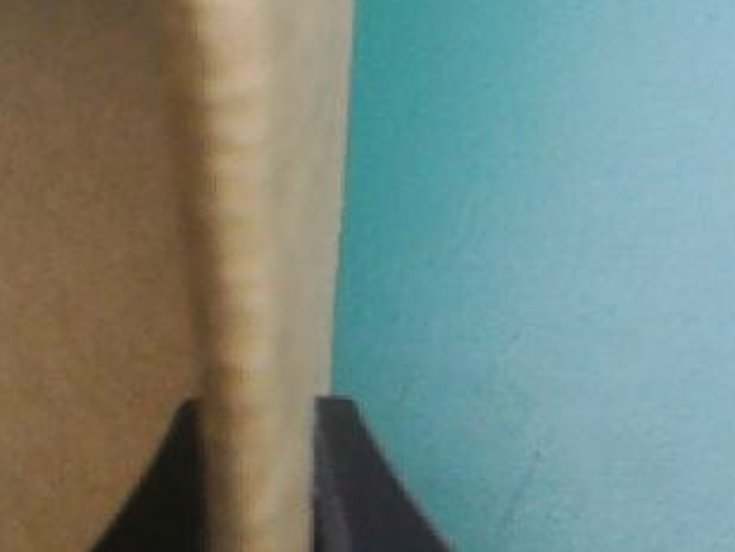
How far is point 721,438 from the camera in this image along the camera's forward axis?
386 mm

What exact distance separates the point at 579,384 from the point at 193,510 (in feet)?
1.03

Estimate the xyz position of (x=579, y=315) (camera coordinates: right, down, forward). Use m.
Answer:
(0.070, 0.013, 0.405)

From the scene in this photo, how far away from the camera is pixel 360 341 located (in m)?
0.41

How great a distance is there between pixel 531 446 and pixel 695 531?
0.05 meters

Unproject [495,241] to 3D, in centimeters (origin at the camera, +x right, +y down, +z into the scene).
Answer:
(4.5, -1.2, 41.8)

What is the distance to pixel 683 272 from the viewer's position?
0.41 m

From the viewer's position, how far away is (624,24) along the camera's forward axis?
1.451 ft

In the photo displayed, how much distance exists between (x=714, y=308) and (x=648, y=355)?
0.090 ft

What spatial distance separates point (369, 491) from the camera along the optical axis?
0.335ft

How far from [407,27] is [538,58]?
0.05 meters

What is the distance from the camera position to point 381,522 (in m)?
0.10

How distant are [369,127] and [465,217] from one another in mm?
51

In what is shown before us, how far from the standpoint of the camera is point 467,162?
0.43 metres

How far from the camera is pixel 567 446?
0.39m

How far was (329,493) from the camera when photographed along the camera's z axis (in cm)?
9.9

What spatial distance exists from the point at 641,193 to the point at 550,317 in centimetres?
5.5

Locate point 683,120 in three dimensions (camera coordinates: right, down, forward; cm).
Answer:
(11.1, -5.6, 42.6)
